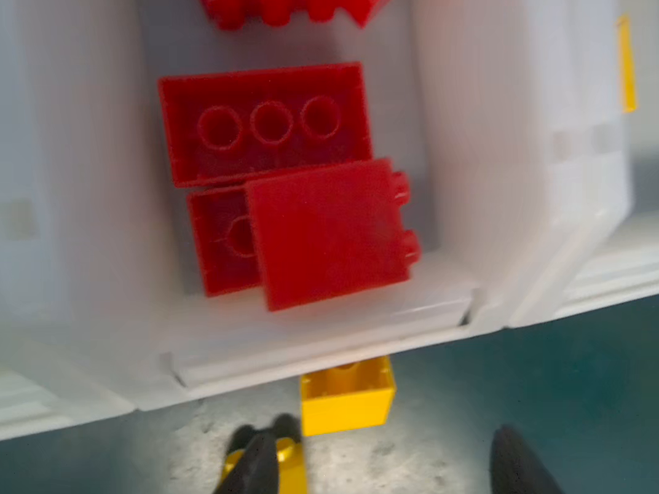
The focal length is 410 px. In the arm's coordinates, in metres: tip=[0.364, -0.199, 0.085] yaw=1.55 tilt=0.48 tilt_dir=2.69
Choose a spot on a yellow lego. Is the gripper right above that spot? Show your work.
Yellow lego: at (347, 394)
Spot straight below the gripper: (342, 367)
Offset right in the picture ≈ 0.001 m
Offset up in the picture ≈ -0.007 m
Picture right, in the arm's axes = (cos(yaw), sin(yaw)) = (cos(1.55), sin(1.55)) = (0.021, 1.000)
Picture up, in the arm's axes = (-sin(yaw), cos(yaw)) = (-1.000, 0.021)
Move = offset right × picture right + offset up × picture up = 0.001 × (0.021, 1.000) + (-0.007) × (-1.000, 0.021) = (0.007, 0.001) m
Goal = tip + move = (0.364, -0.199) + (0.007, 0.001) = (0.371, -0.198) m
Distance to move = √(0.007² + 0.001²) = 0.007 m
Lined up (within 0.02 m)? 0.007 < 0.02, so yes
